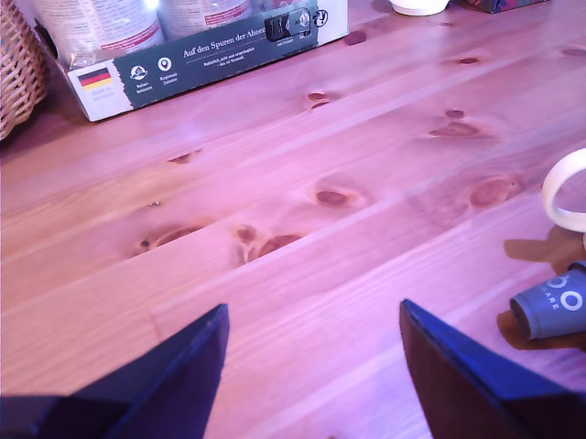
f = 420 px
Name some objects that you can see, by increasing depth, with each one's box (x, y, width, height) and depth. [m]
- blue cup: [510, 262, 76, 77], 0.200 m
- white mug: [542, 149, 44, 99], 0.211 m
- white labeled can: [35, 0, 129, 62], 0.360 m
- wicker basket: [0, 0, 47, 140], 0.376 m

